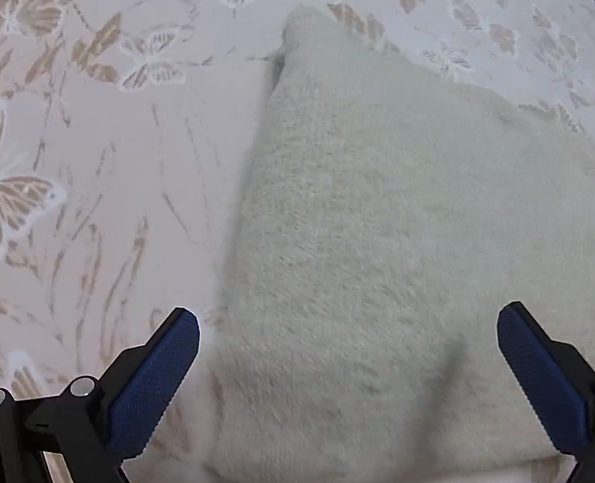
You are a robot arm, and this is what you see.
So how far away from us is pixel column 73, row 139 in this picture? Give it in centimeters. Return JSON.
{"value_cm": 19.8}
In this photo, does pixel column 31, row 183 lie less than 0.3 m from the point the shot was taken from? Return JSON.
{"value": true}
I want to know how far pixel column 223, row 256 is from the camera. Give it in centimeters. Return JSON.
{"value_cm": 19.6}
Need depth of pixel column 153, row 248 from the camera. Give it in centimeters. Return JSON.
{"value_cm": 18.8}
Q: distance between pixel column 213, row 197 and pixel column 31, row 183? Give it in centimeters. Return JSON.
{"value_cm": 12.0}
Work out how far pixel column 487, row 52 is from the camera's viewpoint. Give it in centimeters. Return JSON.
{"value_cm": 35.2}
